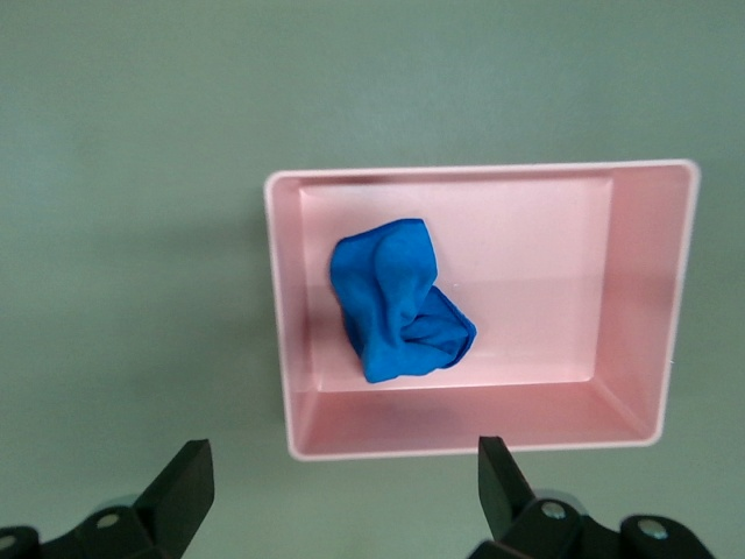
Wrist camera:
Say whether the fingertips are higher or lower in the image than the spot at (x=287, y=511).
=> Higher
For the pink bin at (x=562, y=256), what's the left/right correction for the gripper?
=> Right by 19.7 cm
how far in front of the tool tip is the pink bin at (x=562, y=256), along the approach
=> 28.1 cm
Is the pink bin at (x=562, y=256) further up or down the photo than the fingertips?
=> Up
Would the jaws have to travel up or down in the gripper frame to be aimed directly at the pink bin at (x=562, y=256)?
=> Up
